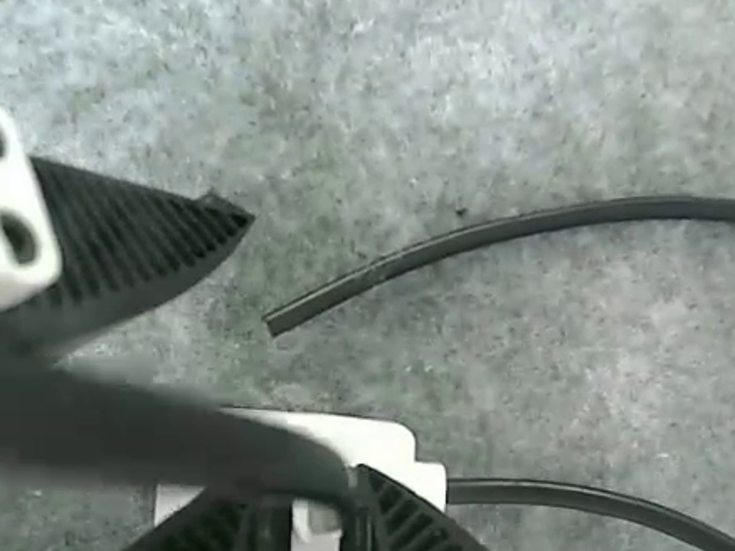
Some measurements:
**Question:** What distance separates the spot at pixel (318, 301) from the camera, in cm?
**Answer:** 14.3 centimetres

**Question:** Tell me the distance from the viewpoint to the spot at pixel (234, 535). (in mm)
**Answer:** 98 millimetres

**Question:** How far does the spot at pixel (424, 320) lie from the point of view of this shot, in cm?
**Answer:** 14.6 centimetres

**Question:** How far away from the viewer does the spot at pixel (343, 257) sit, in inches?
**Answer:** 5.7 inches

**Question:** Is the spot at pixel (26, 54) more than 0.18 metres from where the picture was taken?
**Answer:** nope

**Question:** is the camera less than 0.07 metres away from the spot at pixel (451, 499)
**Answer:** nope

